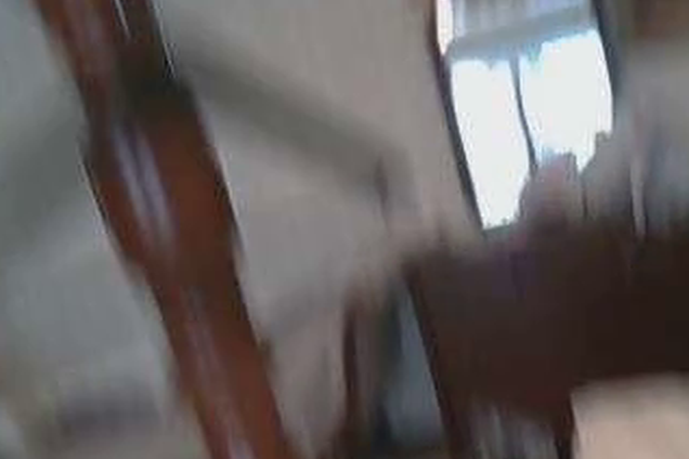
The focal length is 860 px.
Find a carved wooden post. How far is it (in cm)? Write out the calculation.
Position in the image: (150, 163)
Opposite edges: (99, 204), (216, 163)
Span in pixels = √((216 − 99)² + (204 − 163)²) = 124 px
Actual span ≈ 7.4 cm
Distance = focal length × actual span / span in pixels = 860 × 7.4 / 124 = 51.3 cm
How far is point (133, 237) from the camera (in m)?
0.523
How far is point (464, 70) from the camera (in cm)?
334.1
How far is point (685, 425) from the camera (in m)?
1.494
